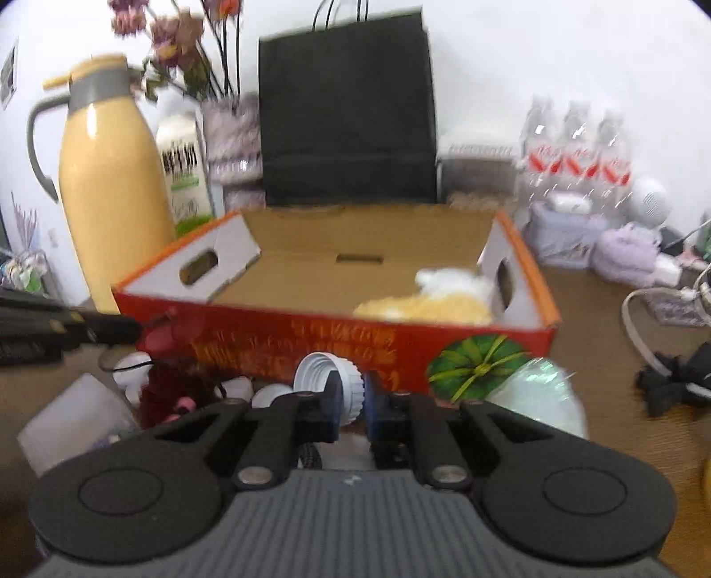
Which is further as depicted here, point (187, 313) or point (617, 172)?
point (617, 172)

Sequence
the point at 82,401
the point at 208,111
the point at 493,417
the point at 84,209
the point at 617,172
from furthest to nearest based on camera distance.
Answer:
the point at 208,111
the point at 617,172
the point at 84,209
the point at 82,401
the point at 493,417

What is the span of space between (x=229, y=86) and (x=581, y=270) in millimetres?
568

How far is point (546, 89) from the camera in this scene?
1.197ft

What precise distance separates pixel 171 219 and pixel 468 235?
1.172 feet

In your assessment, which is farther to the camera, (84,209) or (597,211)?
(597,211)

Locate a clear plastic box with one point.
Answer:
(76, 418)

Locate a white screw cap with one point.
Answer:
(352,387)

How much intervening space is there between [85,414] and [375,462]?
7.12 inches

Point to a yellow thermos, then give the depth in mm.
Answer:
(111, 187), 263 mm

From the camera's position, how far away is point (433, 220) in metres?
0.360

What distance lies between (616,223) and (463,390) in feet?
1.430

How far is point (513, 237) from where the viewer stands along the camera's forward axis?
271 mm

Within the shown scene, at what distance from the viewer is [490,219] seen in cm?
34.1

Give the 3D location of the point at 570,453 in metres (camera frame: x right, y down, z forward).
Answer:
(0.046, 0.033, 0.055)

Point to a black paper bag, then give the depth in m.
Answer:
(347, 111), 0.389 m

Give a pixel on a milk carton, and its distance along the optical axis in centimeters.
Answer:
(182, 178), 46.6 centimeters

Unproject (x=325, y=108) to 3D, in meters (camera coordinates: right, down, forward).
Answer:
(-0.042, -0.257, 0.395)

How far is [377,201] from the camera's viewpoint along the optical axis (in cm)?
43.8

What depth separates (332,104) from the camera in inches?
15.32

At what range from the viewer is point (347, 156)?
0.421 m

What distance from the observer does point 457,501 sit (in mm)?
48
